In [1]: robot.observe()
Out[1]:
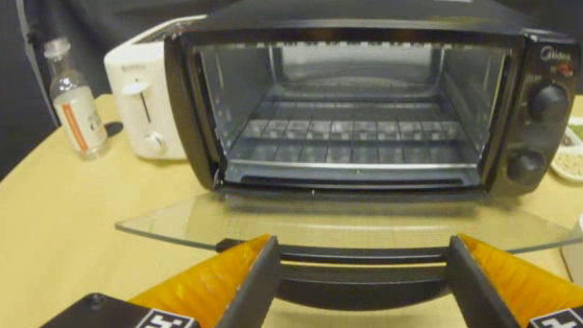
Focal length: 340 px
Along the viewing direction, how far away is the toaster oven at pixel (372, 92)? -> 43.9 cm
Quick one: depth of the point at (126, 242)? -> 31.1 cm
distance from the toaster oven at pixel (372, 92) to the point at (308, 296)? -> 35.6 cm
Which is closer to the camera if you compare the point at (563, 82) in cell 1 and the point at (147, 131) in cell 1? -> the point at (563, 82) in cell 1
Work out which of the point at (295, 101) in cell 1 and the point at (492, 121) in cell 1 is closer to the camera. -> the point at (492, 121) in cell 1
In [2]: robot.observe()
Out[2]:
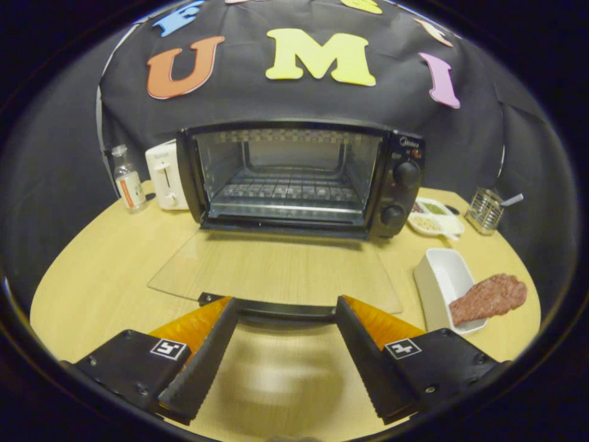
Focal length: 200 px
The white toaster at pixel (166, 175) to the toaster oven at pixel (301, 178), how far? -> 28.9 cm
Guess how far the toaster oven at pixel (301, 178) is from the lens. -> 42.7 cm
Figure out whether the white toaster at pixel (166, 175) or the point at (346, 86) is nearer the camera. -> the white toaster at pixel (166, 175)
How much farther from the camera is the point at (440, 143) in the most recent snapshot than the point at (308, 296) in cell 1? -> 39.0 cm
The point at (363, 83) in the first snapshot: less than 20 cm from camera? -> no
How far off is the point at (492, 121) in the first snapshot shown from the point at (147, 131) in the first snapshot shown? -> 38.0 cm
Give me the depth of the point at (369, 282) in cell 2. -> 24.1 cm
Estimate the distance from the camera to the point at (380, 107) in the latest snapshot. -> 50.0 cm
